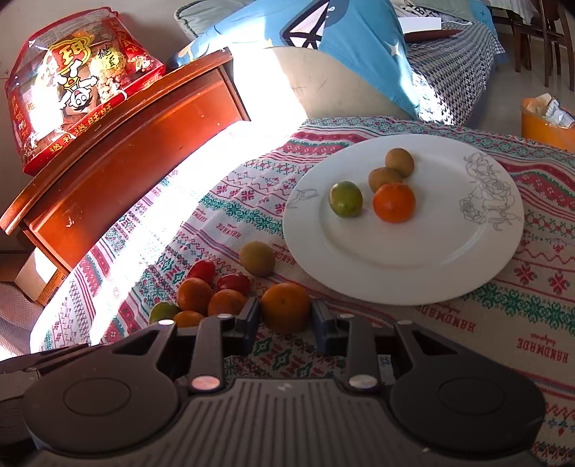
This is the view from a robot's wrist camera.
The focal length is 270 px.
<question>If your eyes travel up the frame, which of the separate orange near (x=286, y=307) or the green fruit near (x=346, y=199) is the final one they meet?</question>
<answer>the green fruit</answer>
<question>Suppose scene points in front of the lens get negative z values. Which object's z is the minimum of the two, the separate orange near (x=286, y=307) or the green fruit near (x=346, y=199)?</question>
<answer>the green fruit</answer>
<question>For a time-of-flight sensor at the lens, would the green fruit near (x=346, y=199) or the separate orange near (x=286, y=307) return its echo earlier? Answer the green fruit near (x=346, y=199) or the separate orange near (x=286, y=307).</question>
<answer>the separate orange</answer>
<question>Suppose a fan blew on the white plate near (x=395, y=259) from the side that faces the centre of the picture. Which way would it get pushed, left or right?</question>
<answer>right</answer>
